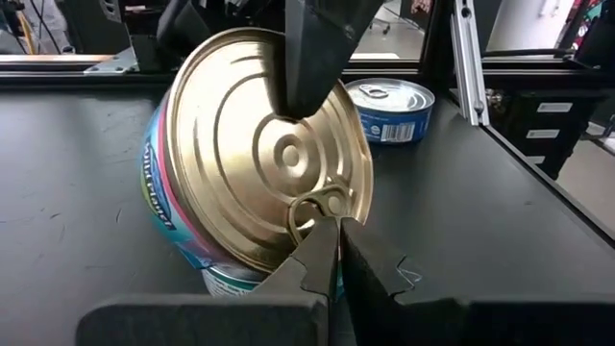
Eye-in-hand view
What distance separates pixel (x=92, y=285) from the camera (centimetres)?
Roughly 16.0 centimetres.
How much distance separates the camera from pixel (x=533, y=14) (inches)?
117.2 inches.
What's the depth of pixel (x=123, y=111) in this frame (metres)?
Approximately 0.334 metres.
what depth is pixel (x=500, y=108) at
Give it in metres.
It's about 0.426 metres away.
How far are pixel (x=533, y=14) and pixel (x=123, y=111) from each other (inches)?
Around 151.5 inches, point to point.
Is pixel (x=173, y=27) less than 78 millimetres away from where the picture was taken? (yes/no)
no
